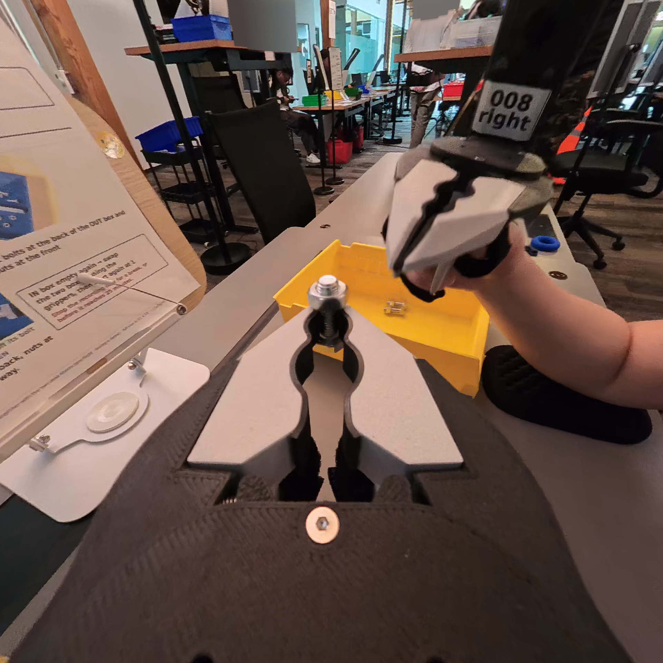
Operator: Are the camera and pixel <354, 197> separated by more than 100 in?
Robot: no
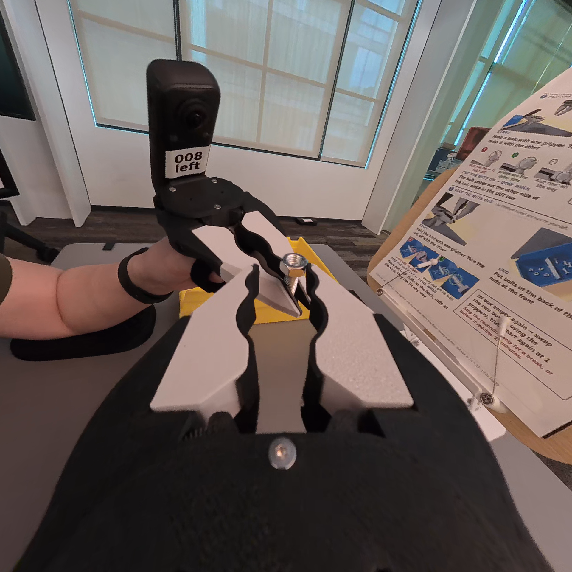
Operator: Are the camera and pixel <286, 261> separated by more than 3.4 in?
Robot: yes
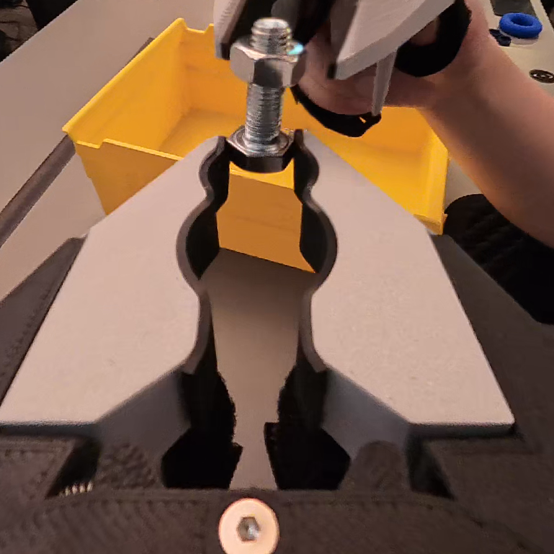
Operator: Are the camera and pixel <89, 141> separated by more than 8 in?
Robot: yes
